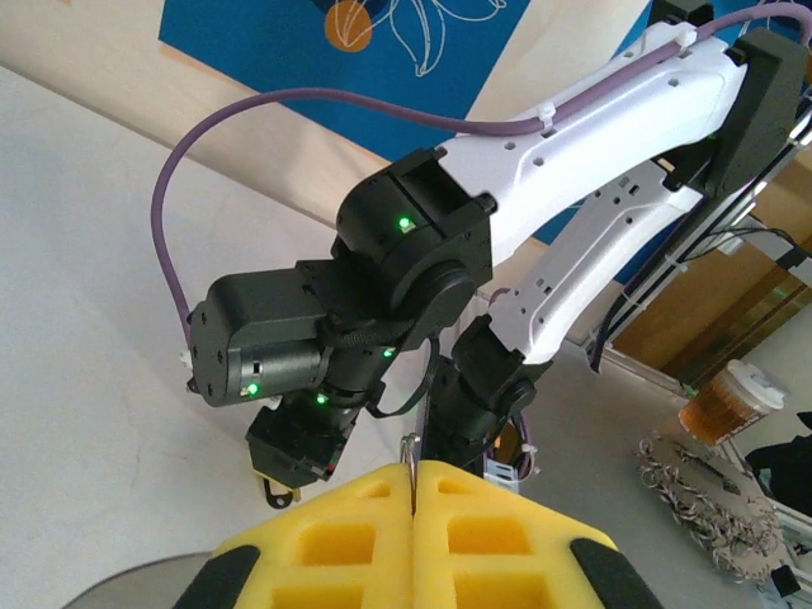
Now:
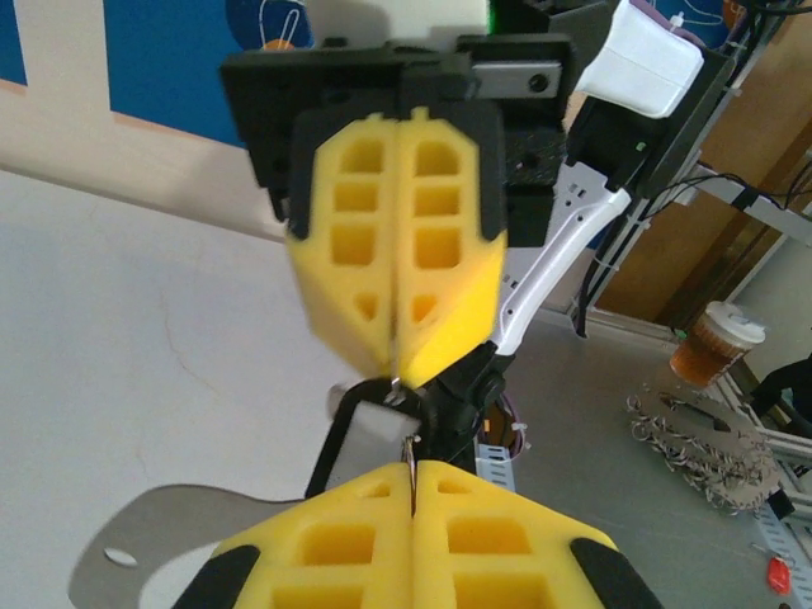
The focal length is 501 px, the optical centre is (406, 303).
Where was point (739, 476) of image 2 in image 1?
[746, 542]
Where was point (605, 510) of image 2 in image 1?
hidden
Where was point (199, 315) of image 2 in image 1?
[212, 266]
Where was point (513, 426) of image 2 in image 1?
[523, 448]
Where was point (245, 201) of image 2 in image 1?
[279, 164]
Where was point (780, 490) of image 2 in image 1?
[786, 565]
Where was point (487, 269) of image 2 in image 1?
moved
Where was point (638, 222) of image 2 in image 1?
[676, 264]
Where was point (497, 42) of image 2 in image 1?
moved
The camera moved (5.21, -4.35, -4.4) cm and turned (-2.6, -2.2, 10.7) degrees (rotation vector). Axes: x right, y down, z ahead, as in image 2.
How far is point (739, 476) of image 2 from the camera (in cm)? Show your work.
Same point in image 1: (746, 542)
Lens distortion: small
Without the rotation = (746, 542) rotated by (2.6, 2.2, -10.7) degrees = (806, 452)
Disparity in x = 806 - 739 = 67 px
Pixels from centre = 806 - 406 = 400 px
Depth = (focal length * move right - pixels from centre * move ahead) / disparity = (501 * 5.21 - 400 * (-4.4)) / 67 = (2610.21 - (-1760)) / 67 = 4370.21 / 67 = 65.2 cm
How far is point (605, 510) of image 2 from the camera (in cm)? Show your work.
Same point in image 1: hidden, so can't triangulate
Depth by eye ~ 57.6 cm
